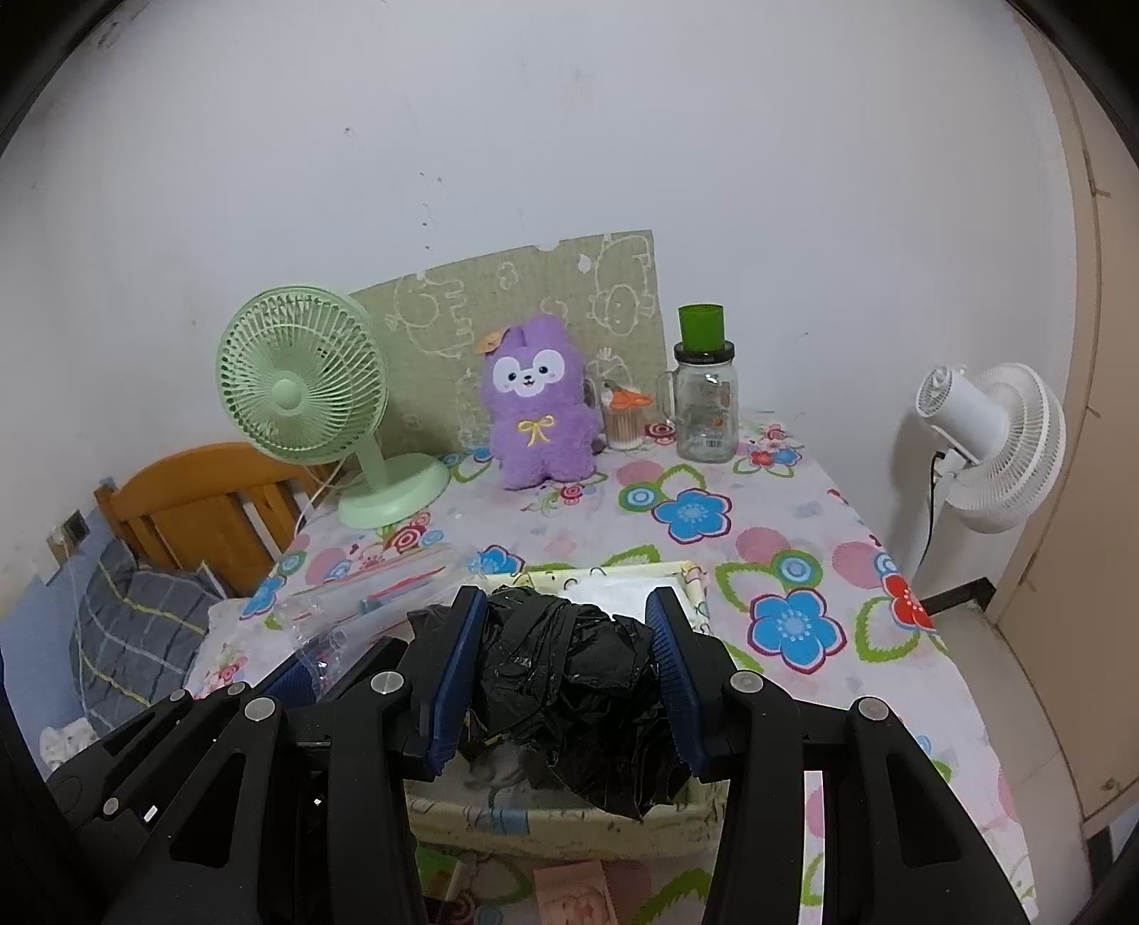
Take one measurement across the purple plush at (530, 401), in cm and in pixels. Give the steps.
True size ≈ 12.1 cm
Edge pixels: (488, 408), (582, 394)
Size in pixels = √((582 - 488)² + (408 - 394)²) = 95 px
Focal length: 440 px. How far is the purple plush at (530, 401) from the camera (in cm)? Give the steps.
Depth = focal length · true size / size in pixels = 440 · 12.1 / 95 = 56.0 cm
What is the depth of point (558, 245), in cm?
53.1
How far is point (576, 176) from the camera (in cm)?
47.6
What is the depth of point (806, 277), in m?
0.53
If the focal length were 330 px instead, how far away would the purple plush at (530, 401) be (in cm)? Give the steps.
Depth = focal length · true size / size in pixels = 330 · 12.1 / 95 = 42.0 cm
